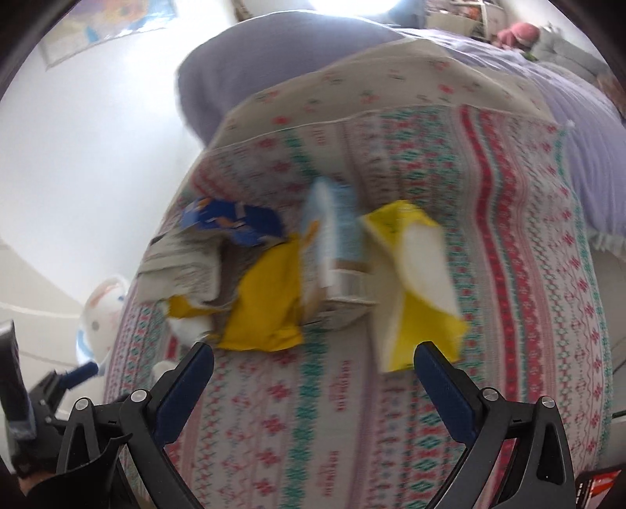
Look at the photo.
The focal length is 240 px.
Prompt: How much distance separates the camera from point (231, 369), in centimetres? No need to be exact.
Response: About 20 centimetres

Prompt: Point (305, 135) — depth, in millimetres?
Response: About 189 millimetres

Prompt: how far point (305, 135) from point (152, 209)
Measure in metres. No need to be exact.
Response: About 0.87 metres

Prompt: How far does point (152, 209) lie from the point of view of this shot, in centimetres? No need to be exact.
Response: About 78 centimetres

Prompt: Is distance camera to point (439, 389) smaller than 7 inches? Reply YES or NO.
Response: YES

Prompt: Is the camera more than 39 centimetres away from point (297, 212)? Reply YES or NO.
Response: NO

